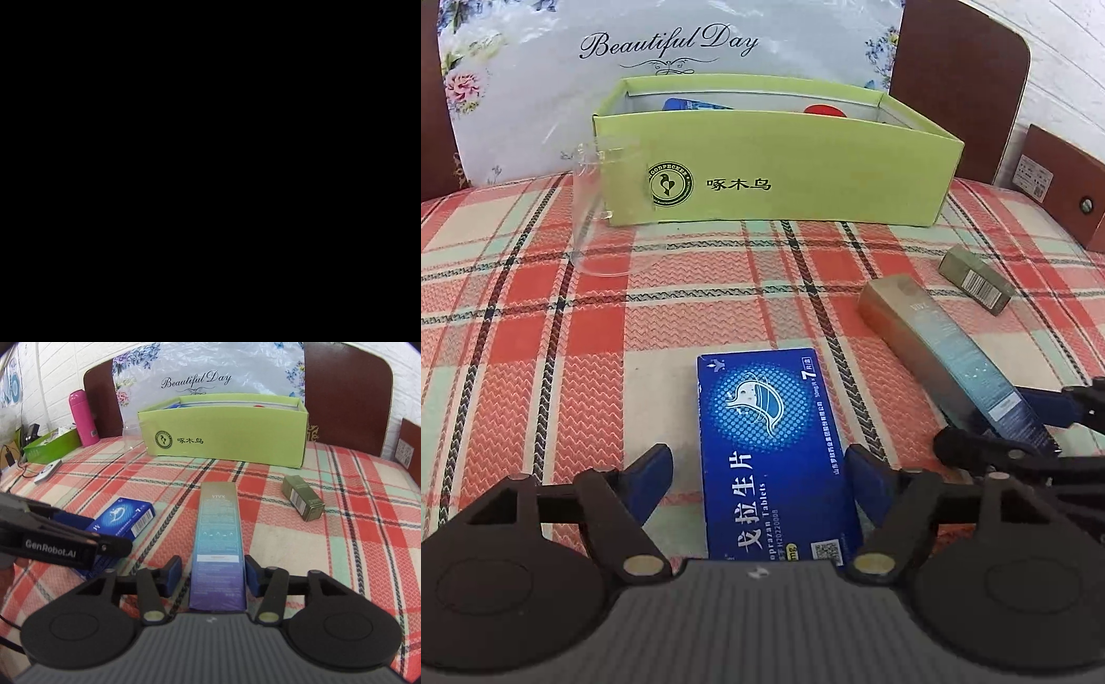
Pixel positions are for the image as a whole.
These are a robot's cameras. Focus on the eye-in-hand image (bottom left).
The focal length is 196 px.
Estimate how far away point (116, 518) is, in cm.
18.9
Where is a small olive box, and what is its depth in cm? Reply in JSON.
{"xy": [302, 499], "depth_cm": 19.3}
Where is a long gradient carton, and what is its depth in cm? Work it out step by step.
Position in the image: (218, 542)
Edges: (193, 546), (242, 546)
Apparent span = 242 - 193 = 49 px
Actual span ~ 3.5 cm
Depth = focal length * actual span / apparent span = 196 * 3.5 / 49 = 14.0 cm
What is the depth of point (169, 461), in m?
0.320
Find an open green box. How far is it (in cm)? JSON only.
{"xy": [223, 434], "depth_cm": 27.4}
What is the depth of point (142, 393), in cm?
41.7
